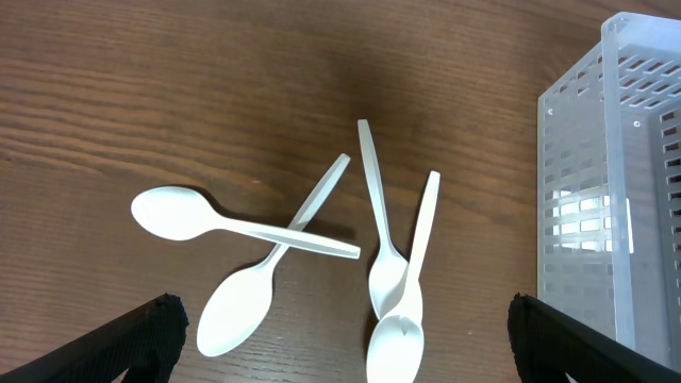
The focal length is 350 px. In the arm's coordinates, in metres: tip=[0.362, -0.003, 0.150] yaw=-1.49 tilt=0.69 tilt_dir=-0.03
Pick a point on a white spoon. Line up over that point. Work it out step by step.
White spoon: at (237, 306)
Where the gripper would land: (320, 287)
Gap right in the picture ≈ -0.055 m
Gap up in the picture ≈ -0.013 m
Picture right, in the arm's axes = (cos(yaw), sin(yaw)) = (cos(-1.49), sin(-1.49)) = (0.081, -0.997)
Picture up, in the arm's axes = (-sin(yaw), cos(yaw)) = (0.997, 0.081)
Move = gap right × picture right + gap up × picture up = -0.055 × (0.081, -0.997) + (-0.013) × (0.997, 0.081) = (-0.017, 0.054) m
Target = tip + move = (0.362, -0.003) + (-0.017, 0.054) = (0.345, 0.051) m
Length of the move = √((-0.017)² + 0.054²) = 0.057 m
Lined up before the move (within 0.02 m)? 0.057 ≥ 0.02, so no
